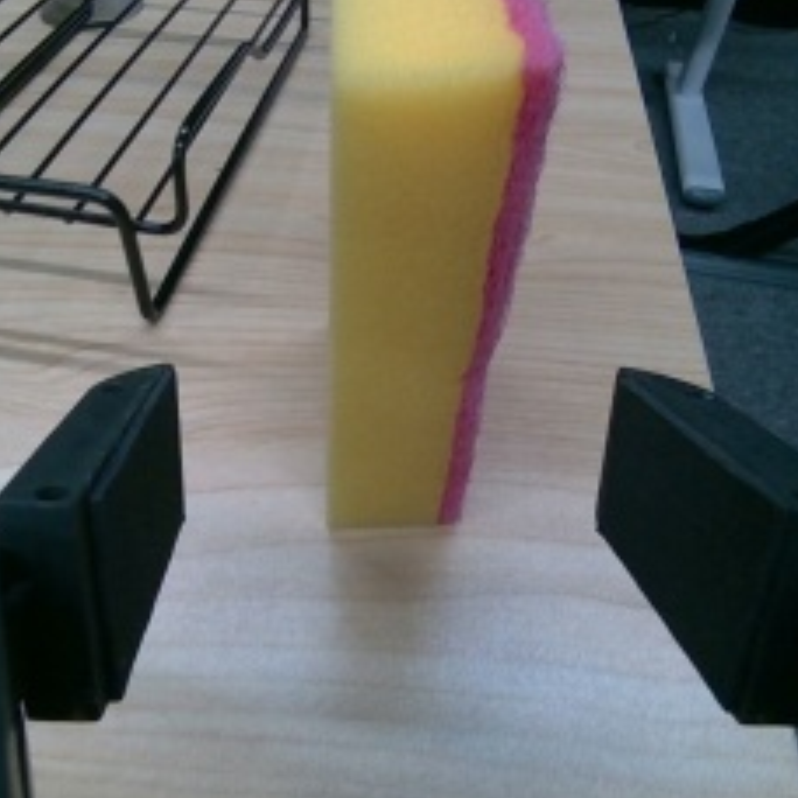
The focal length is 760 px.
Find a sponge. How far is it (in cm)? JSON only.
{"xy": [428, 239], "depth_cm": 11.2}
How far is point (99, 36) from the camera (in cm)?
33.6
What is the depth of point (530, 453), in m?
0.190
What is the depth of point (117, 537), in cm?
7.6
